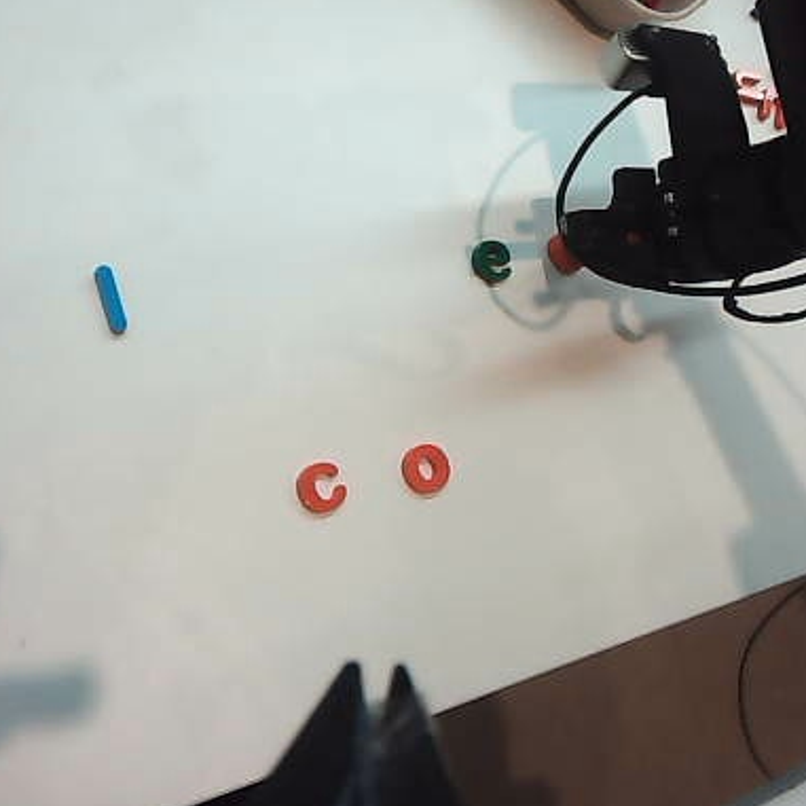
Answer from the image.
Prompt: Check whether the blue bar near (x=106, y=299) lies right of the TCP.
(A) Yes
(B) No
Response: B

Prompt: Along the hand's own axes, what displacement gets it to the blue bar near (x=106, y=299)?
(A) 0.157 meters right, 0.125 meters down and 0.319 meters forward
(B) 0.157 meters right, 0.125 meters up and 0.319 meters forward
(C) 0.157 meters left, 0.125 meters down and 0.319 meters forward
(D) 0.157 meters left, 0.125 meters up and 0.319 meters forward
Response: C

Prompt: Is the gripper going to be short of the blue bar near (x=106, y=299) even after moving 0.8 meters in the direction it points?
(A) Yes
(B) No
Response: B

